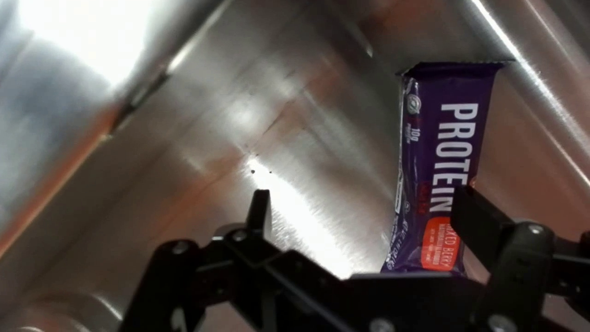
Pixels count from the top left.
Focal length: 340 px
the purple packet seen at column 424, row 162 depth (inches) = 6.5
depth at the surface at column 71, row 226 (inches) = 9.3
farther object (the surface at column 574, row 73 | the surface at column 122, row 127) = surface at column 122, row 127
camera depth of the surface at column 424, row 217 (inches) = 6.8
